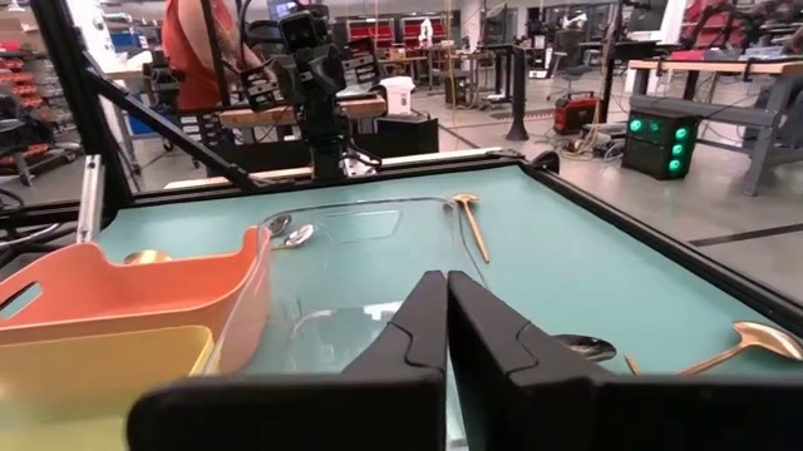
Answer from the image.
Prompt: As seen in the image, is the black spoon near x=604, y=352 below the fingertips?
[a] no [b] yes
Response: [b] yes

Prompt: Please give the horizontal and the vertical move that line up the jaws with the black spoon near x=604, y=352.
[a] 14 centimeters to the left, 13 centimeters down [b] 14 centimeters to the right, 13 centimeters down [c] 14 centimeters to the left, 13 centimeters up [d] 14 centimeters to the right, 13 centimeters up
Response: [b] 14 centimeters to the right, 13 centimeters down

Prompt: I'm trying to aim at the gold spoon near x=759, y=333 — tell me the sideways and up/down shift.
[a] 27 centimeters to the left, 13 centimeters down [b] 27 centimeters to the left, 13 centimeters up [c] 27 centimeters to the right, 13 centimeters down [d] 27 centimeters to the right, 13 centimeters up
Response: [c] 27 centimeters to the right, 13 centimeters down

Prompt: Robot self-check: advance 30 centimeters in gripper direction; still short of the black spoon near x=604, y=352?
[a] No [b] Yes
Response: [a] No

